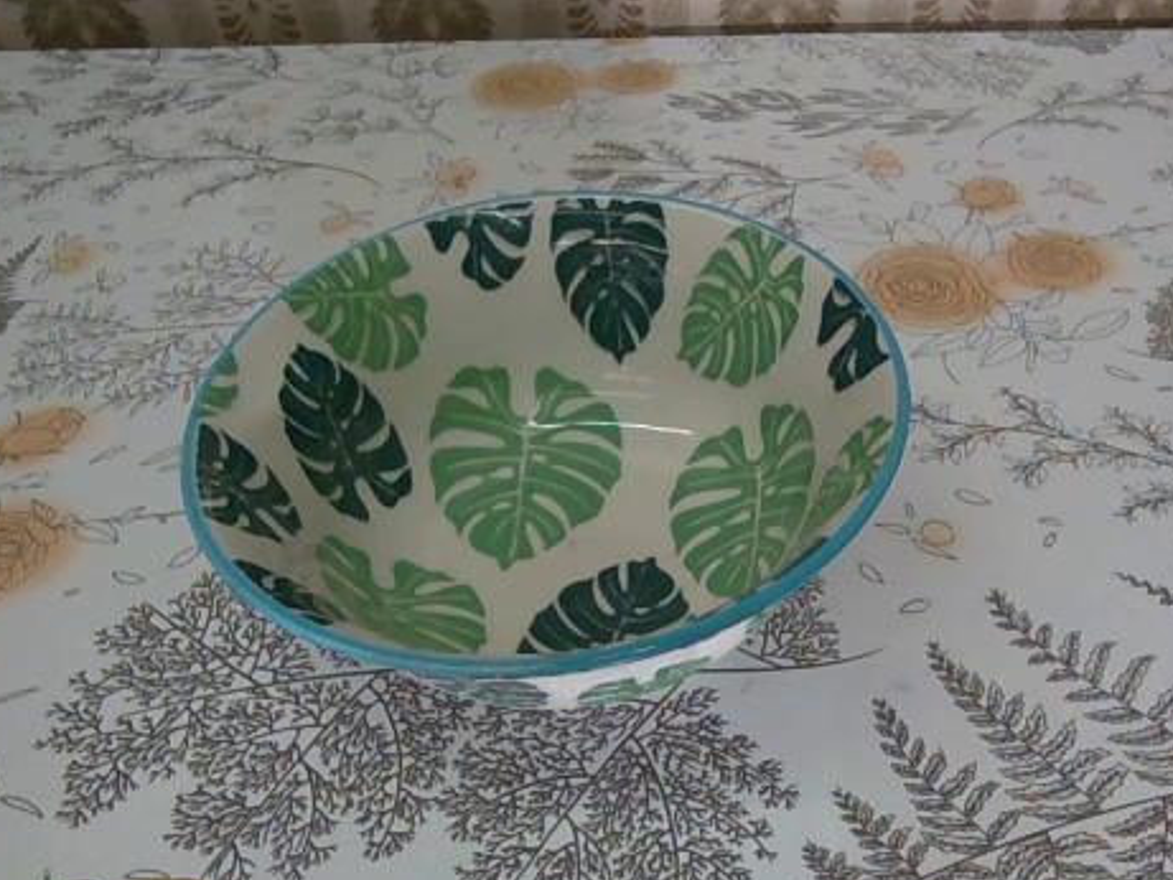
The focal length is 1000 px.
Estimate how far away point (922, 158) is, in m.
0.327
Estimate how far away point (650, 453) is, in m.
0.220
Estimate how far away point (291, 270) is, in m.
0.290
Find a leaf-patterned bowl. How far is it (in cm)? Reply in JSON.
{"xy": [538, 443], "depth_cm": 22.1}
